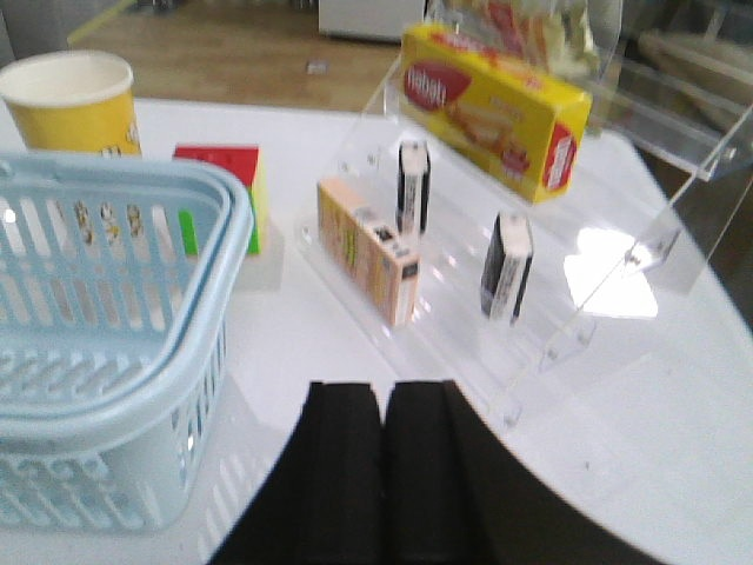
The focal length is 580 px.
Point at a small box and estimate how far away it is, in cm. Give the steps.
Pixel: (511, 117)
Edge pixels: (465, 154), (511, 56)
Size in pixels = sqrt((511 - 465)^2 + (154 - 56)^2) = 108 px
Actual size ≈ 8.6 cm
Depth = focal length * actual size / size in pixels = 580 * 8.6 / 108 = 46.2 cm
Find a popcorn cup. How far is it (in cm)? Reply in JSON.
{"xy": [61, 102], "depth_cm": 50.1}
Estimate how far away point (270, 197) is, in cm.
70.9
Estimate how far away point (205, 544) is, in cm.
39.1
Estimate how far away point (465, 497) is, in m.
0.082
